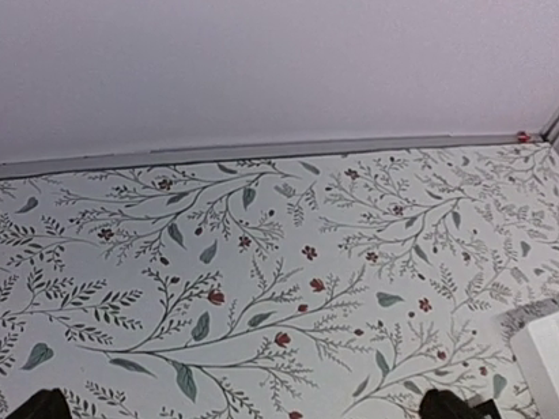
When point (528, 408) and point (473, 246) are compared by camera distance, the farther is point (473, 246).
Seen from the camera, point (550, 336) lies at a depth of 0.502 m.
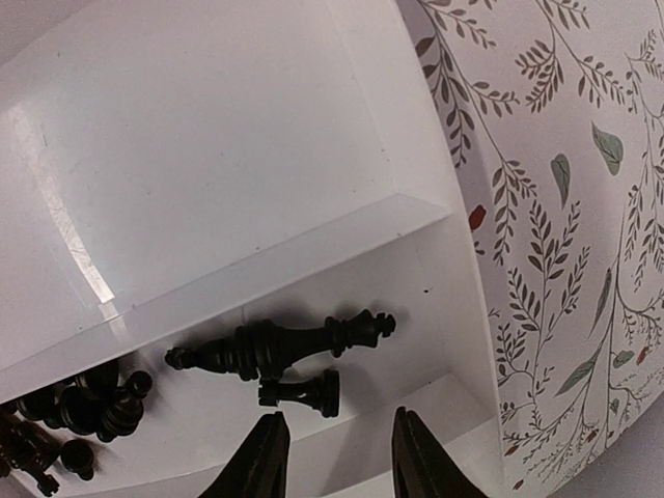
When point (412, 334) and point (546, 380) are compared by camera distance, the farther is point (546, 380).
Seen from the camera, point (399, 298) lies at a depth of 0.122 m.
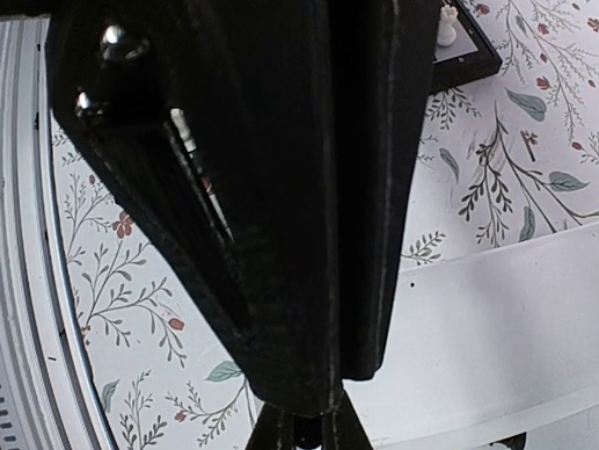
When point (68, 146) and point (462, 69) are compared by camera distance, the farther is point (68, 146).
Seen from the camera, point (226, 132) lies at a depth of 0.039 m.
